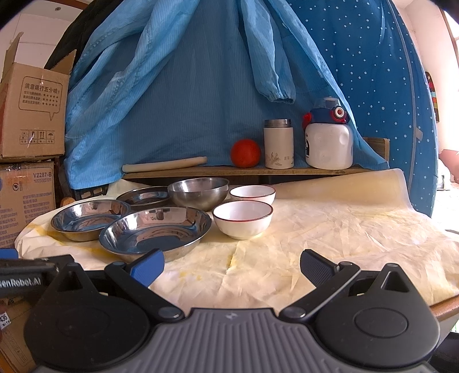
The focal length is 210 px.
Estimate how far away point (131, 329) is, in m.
0.04
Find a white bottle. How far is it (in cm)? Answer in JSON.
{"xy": [328, 143], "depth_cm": 41.3}
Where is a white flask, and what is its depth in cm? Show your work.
Pixel: (278, 143)
Edge pixels: (277, 119), (279, 169)
Apparent size = √((279 − 277)² + (169 − 119)²) = 50 px
True size ≈ 11.2 cm
Distance from the camera = focal length × true size / apparent size = 210 × 11.2 / 50 = 47.0 cm
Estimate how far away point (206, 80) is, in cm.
50.7
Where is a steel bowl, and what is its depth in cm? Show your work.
Pixel: (198, 192)
Edge pixels: (169, 195), (227, 193)
Apparent size = √((227 − 169)² + (195 − 193)²) = 58 px
True size ≈ 11.1 cm
Distance from the camera = focal length × true size / apparent size = 210 × 11.1 / 58 = 40.2 cm
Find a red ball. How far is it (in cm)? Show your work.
Pixel: (245, 153)
Edge pixels: (230, 153), (261, 153)
Apparent size = 261 − 230 = 31 px
True size ≈ 7.3 cm
Distance from the camera = focal length × true size / apparent size = 210 × 7.3 / 31 = 49.5 cm
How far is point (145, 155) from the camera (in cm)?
55.3
